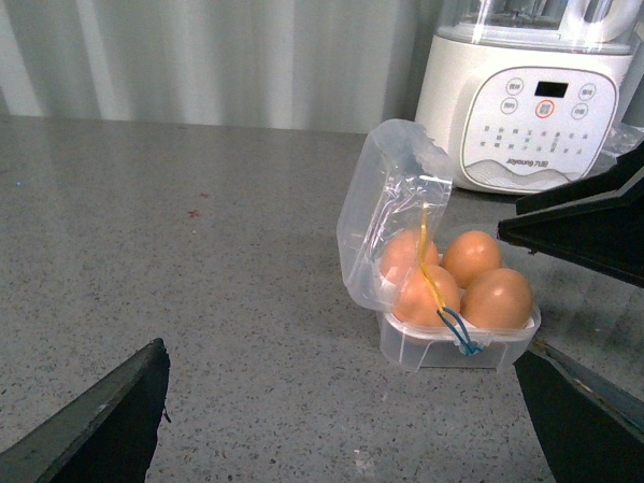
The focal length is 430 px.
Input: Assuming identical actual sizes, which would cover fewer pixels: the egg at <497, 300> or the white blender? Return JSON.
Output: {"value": "the white blender"}
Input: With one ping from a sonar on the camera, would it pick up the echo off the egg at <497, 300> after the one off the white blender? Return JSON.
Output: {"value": "no"}
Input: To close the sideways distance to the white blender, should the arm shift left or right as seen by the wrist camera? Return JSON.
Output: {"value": "right"}
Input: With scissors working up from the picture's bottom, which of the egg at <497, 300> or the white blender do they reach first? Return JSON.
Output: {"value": "the egg"}
